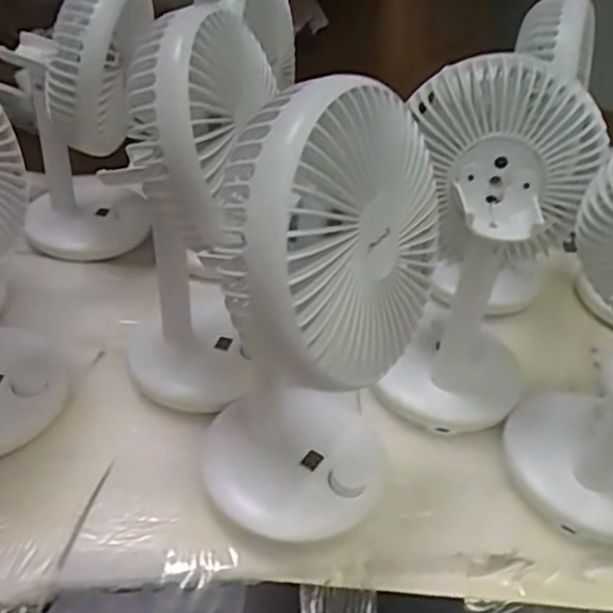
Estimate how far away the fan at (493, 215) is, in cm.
41.3
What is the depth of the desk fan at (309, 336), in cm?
31.7
